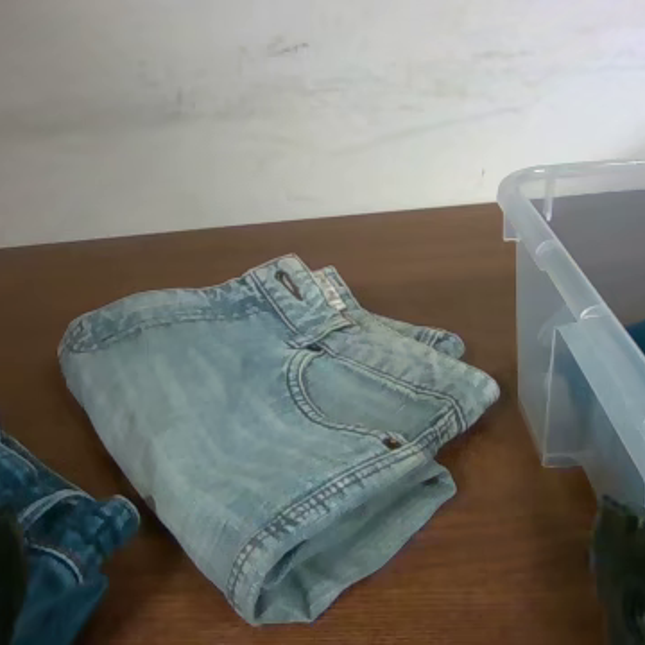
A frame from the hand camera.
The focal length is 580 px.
gripper advance needed to reach the denim at pixel x=276, y=402	21.0cm
the denim at pixel x=276, y=402 side-to-side offset relative to the gripper	left: 2.0cm
